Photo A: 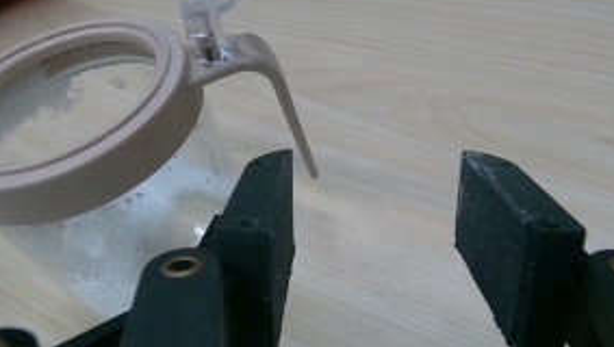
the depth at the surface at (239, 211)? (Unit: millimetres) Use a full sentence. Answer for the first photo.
The surface at (239, 211) has a depth from the camera of 79 millimeters.
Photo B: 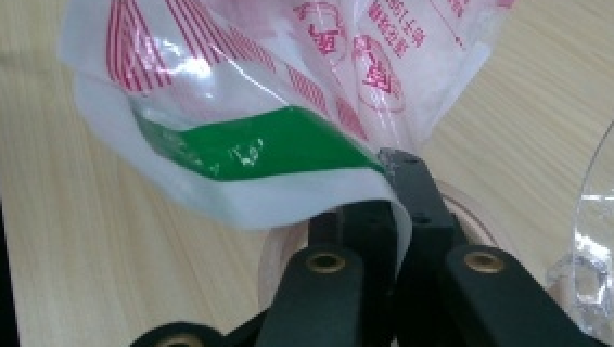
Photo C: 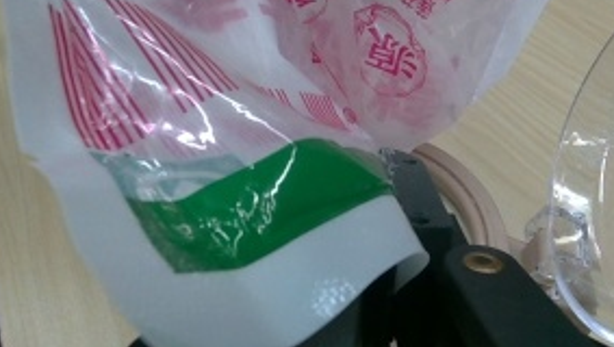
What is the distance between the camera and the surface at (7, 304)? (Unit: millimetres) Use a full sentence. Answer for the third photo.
Relative to the camera, the surface at (7, 304) sits at a depth of 221 millimeters.
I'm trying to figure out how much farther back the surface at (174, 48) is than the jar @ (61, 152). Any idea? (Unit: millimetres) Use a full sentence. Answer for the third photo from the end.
The extra depth of the surface at (174, 48) over the jar @ (61, 152) is 25 millimeters.
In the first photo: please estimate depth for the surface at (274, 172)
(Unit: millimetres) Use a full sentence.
The distance from the camera to the surface at (274, 172) is 93 millimeters.
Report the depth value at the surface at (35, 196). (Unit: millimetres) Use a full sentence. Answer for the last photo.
Looking through the camera, the surface at (35, 196) is about 260 millimeters away.
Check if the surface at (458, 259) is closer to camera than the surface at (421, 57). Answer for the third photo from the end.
Yes
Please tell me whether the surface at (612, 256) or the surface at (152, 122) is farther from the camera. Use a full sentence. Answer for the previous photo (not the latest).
For the surface at (612, 256) versus the surface at (152, 122), the deeper object is the surface at (612, 256).
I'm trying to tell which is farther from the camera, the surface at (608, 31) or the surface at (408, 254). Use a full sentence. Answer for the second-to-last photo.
Measured from the camera, the farther of the surface at (608, 31) and the surface at (408, 254) is the surface at (608, 31).
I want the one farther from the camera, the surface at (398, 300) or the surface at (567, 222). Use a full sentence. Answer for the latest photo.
Of the pair the surface at (398, 300) and the surface at (567, 222), the one farther out is the surface at (567, 222).
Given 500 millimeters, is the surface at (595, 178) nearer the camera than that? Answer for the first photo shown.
Yes
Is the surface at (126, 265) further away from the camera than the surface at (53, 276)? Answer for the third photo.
No
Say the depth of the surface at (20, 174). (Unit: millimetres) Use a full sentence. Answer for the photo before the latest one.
Measured from the camera, the surface at (20, 174) is 286 millimeters away.
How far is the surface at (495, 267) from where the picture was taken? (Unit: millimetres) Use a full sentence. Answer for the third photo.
The distance from the camera to the surface at (495, 267) is 75 millimeters.
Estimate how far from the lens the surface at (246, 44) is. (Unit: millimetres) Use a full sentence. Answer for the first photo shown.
The depth at the surface at (246, 44) is 151 millimeters.
